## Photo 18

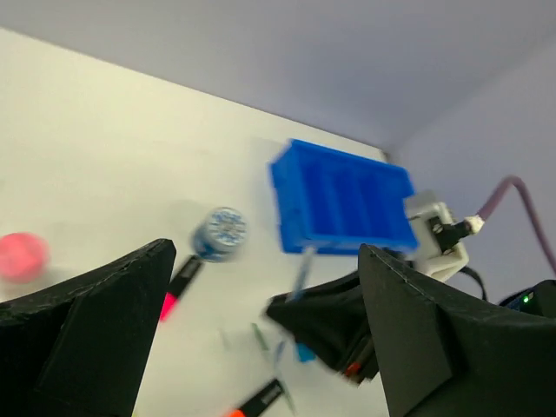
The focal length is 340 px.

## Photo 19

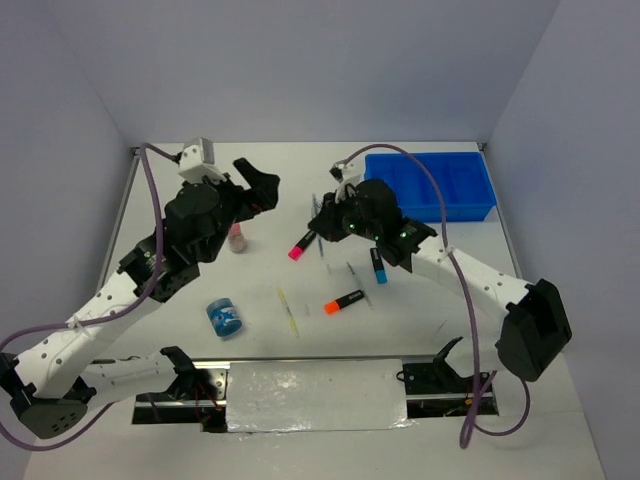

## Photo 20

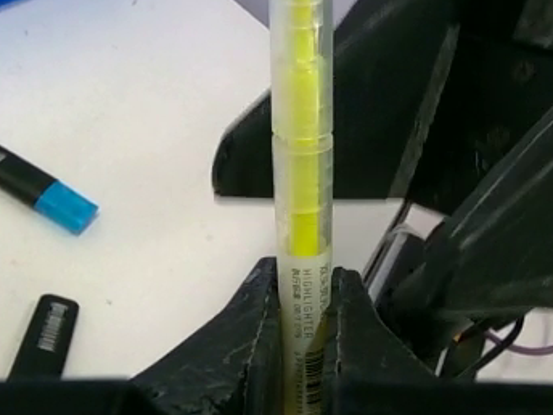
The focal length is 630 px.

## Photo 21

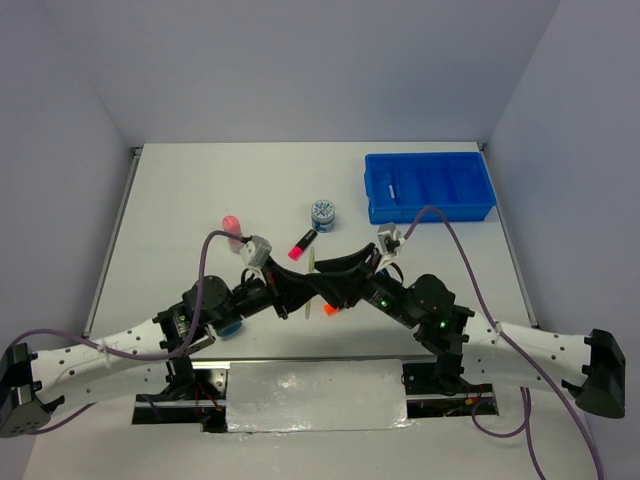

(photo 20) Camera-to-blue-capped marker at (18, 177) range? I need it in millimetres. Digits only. 428
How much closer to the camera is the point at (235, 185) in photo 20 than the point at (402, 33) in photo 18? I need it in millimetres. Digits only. 496
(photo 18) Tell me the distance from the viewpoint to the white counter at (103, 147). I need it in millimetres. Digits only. 516
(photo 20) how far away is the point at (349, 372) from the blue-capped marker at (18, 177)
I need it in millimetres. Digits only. 390
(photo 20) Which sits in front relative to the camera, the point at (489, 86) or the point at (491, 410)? point at (491, 410)
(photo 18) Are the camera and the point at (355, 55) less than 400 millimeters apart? Nope.
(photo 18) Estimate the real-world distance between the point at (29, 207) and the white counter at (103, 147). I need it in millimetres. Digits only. 137
